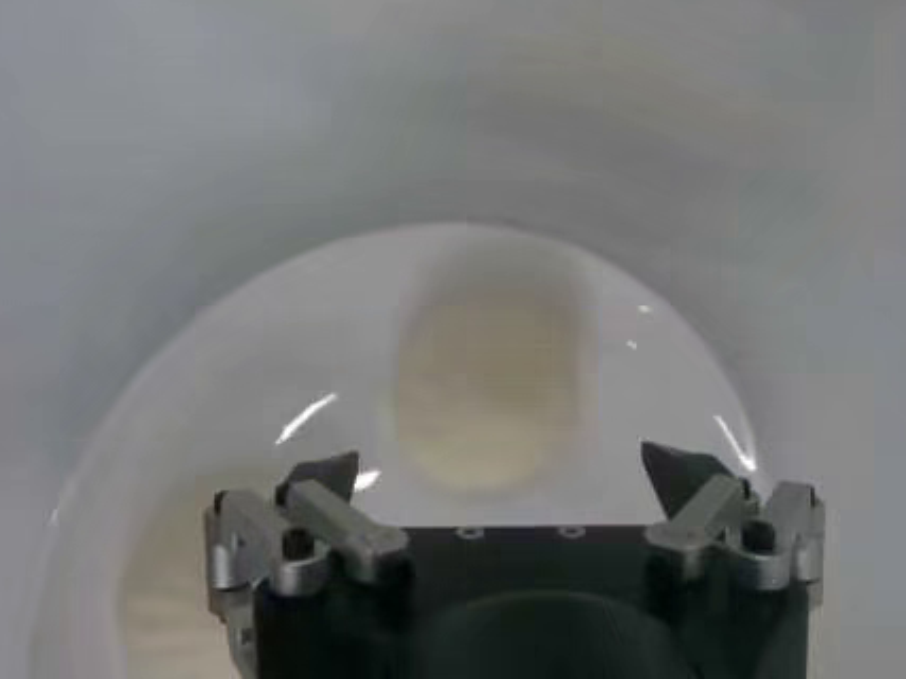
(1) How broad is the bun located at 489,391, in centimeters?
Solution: About 8.3cm, judging by the image.
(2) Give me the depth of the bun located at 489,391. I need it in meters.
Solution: I'd say 0.309m.
